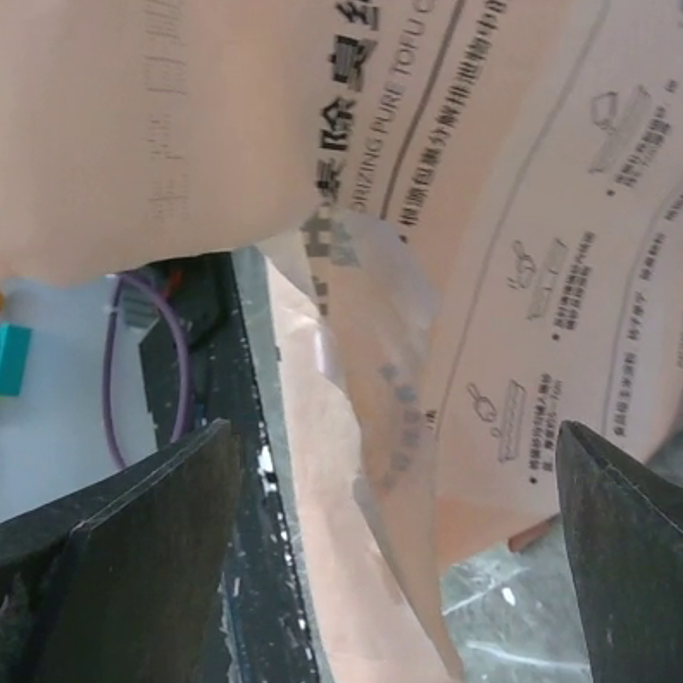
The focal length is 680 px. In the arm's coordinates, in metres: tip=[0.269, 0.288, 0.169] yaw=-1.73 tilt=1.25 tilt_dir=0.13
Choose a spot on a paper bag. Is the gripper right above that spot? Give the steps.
Paper bag: at (520, 271)
Where the gripper would land: (668, 482)
Offset right in the image ≈ 0.006 m (measured parallel to the ground, though from here the point appears left of the landing spot)
Offset up in the image ≈ 0.052 m
Image right, in the arm's axes = (cos(yaw), sin(yaw)) = (cos(-1.73), sin(-1.73)) = (-0.159, -0.987)
Image up, in the arm's axes = (-sin(yaw), cos(yaw)) = (0.987, -0.159)
Move = offset right × image right + offset up × image up = 0.006 × (-0.159, -0.987) + 0.052 × (0.987, -0.159) = (0.050, -0.014) m
Goal = tip + move = (0.269, 0.288) + (0.050, -0.014) = (0.319, 0.274) m
Length of the move = √(0.050² + (-0.014)²) = 0.052 m
Lined up (within 0.02 m)? 0.052 ≥ 0.02, so no
